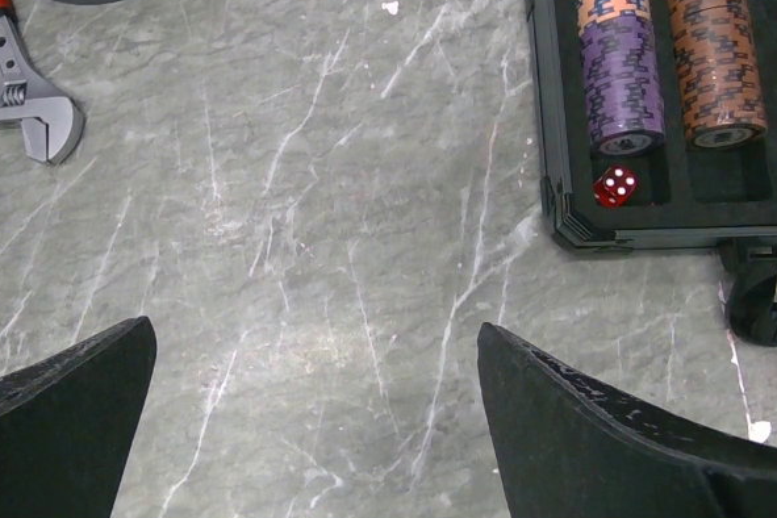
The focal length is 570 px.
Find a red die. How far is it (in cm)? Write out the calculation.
Location: (614, 186)
Edge pixels: (599, 203), (630, 171)
Size in the image = √((630 − 599)² + (203 − 171)²) = 45 px
True size ≈ 2.3 cm
Depth = focal length × true size / size in the image = 570 × 2.3 / 45 = 29.1 cm
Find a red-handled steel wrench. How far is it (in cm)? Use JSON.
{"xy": [29, 105], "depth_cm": 39.3}
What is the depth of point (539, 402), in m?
0.103
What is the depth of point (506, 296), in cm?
35.5
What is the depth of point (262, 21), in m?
0.406
